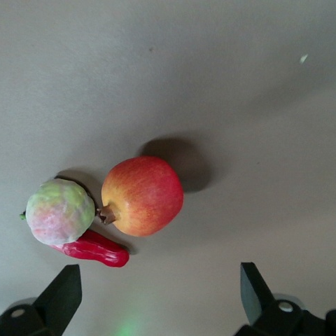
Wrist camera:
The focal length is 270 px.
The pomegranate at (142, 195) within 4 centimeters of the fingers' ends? No.
